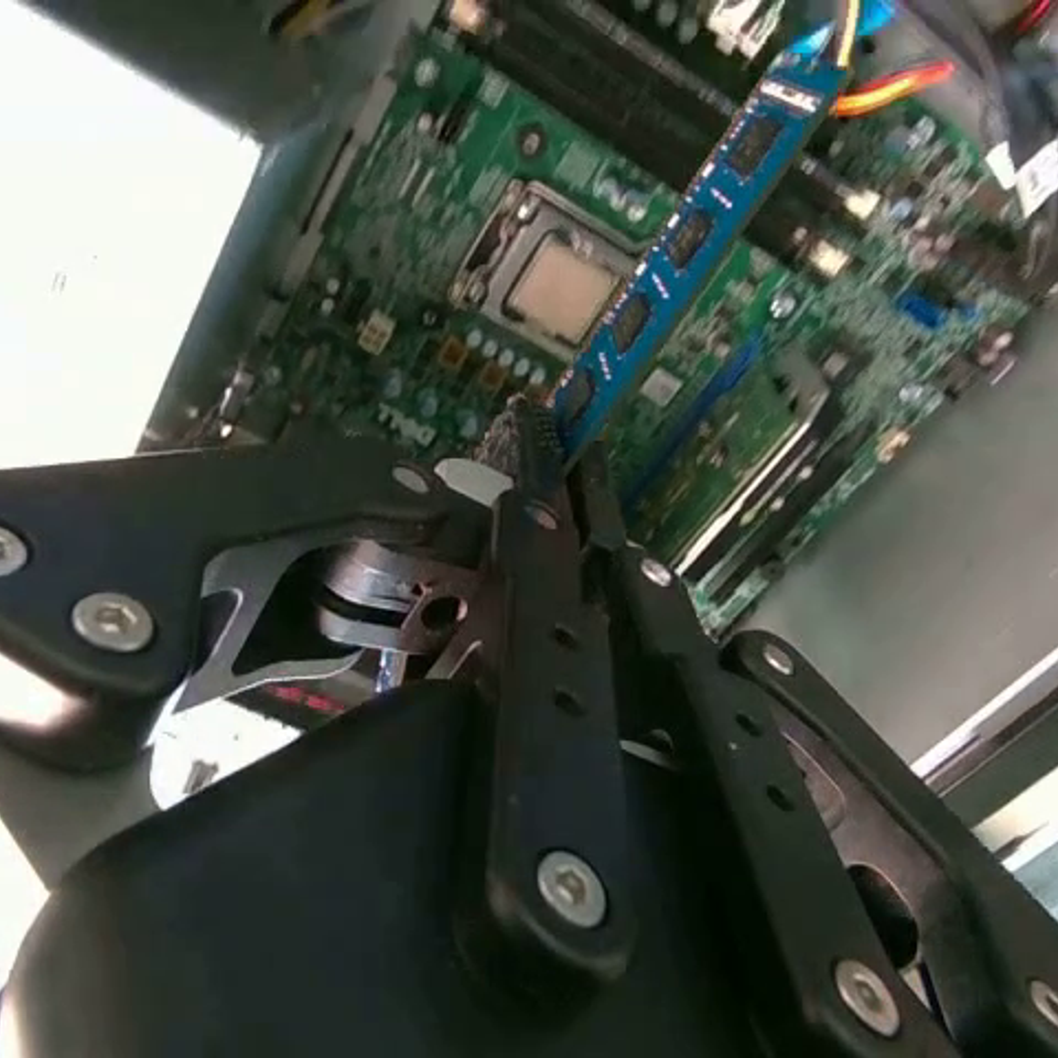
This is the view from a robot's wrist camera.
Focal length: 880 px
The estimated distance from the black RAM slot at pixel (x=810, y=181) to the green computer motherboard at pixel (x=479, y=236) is 12 centimetres.
